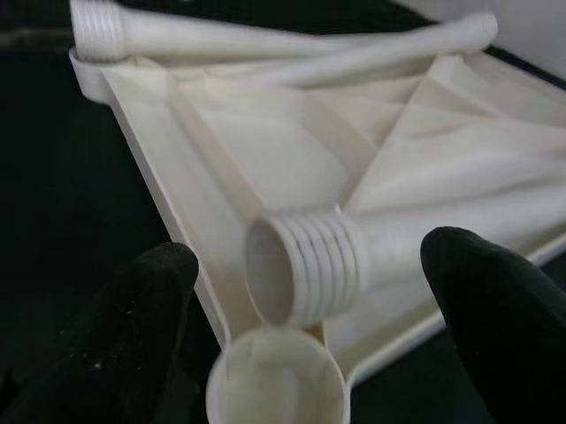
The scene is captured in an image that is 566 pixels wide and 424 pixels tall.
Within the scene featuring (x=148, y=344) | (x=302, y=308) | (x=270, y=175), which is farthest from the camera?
(x=270, y=175)

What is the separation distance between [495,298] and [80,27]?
32.9 cm

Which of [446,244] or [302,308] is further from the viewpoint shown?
[302,308]

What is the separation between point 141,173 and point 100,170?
0.028m

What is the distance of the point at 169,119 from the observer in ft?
0.923

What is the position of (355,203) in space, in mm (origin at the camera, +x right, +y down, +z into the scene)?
(48, -6, 254)

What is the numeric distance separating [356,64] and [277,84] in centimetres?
10.0

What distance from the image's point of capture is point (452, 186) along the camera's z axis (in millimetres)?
291

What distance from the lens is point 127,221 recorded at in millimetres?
229

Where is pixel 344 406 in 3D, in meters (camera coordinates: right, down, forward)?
(0.023, 0.076, 0.141)

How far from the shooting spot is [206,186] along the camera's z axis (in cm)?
23.9

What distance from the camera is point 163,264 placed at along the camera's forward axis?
0.271ft

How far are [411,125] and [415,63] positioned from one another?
5.51 inches

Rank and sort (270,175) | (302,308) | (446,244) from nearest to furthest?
(446,244) → (302,308) → (270,175)

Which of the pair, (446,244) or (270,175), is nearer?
(446,244)

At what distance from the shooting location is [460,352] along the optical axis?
0.262 ft

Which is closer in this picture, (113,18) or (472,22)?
(113,18)

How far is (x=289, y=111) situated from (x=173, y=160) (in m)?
0.122

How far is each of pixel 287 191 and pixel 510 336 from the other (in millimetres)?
199

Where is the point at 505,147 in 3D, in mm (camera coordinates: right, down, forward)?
(210, -63, 342)

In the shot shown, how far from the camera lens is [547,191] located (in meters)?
0.263

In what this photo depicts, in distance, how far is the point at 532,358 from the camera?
2.45 inches

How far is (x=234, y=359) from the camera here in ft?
0.503
